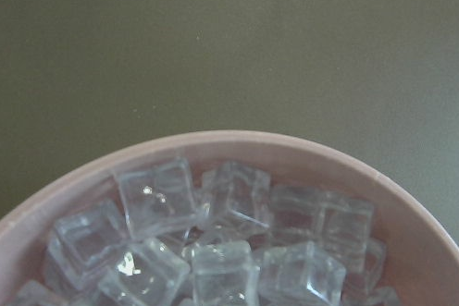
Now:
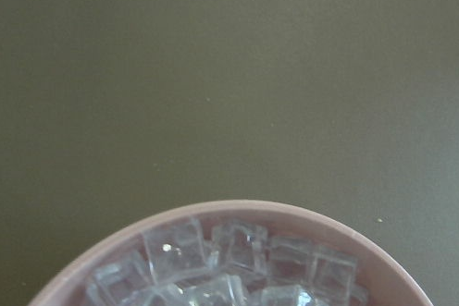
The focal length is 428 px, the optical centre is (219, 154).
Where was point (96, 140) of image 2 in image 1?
[69, 79]
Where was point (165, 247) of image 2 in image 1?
[144, 189]
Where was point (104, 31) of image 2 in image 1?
out of view
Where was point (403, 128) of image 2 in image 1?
[413, 78]
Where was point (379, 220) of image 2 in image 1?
hidden
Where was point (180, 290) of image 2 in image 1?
[164, 247]
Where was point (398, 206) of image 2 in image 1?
[407, 163]
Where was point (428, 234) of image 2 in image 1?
[439, 194]
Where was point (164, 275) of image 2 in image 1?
[142, 223]
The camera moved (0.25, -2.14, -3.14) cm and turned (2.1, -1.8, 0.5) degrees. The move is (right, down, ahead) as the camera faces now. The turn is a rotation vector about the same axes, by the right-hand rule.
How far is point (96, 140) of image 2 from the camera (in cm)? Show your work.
In image 1: (69, 79)
Lens distortion: small
Corrected for the turn = (69, 79) rotated by (-2.1, 1.8, -0.5) degrees = (84, 97)
Disparity in y = 97 - 140 = -43 px
Pixels from centre = 97 - 154 = -57 px
Depth = (focal length * move down - pixels from centre * move ahead) / disparity = (428 * (-2.14) - (-57) * (-3.14)) / (-43) = (-915.92 - 178.98) / (-43) = -1094.9 / (-43) = 25.5 cm
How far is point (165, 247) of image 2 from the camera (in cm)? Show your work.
In image 1: (144, 189)
Lens distortion: small
Corrected for the turn = (144, 189) rotated by (-2.1, 1.8, -0.5) degrees = (158, 205)
Disparity in y = 205 - 247 = -42 px
Pixels from centre = 205 - 154 = 51 px
Depth = (focal length * move down - pixels from centre * move ahead) / disparity = (428 * (-2.14) - 51 * (-3.14)) / (-42) = (-915.92 - (-160.14)) / (-42) = -755.78 / (-42) = 18.0 cm
